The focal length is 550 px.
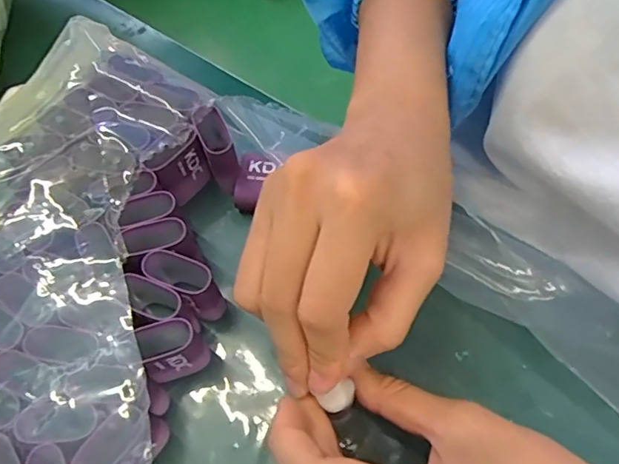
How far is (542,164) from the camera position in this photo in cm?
24.3

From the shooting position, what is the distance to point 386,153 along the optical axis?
0.692 feet

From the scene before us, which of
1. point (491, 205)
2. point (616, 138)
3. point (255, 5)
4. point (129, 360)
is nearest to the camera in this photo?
point (616, 138)

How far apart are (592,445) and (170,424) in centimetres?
19.7

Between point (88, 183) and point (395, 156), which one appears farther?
point (88, 183)

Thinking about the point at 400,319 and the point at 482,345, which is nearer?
the point at 400,319

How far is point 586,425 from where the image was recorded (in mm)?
257

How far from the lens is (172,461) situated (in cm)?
25.6

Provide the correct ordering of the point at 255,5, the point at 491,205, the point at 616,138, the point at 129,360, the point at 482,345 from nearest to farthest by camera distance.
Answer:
the point at 616,138 < the point at 129,360 < the point at 482,345 < the point at 491,205 < the point at 255,5

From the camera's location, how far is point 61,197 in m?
0.27

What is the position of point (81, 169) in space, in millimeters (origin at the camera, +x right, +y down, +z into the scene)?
(-118, -33, 278)

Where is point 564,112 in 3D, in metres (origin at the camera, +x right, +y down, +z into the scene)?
(0.102, -0.048, 0.222)

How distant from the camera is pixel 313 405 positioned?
225 mm

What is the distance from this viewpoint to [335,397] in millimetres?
220

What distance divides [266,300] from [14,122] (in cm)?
18.9

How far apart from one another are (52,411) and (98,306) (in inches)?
1.86

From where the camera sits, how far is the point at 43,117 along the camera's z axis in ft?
0.95

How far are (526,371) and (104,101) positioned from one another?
258 mm

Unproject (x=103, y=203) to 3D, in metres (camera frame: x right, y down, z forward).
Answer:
(-0.103, -0.014, 0.269)

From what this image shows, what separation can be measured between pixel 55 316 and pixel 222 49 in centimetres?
119.1

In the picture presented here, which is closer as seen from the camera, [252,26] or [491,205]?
[491,205]

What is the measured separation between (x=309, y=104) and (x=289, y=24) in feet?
0.68

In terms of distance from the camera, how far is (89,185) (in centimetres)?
27.4
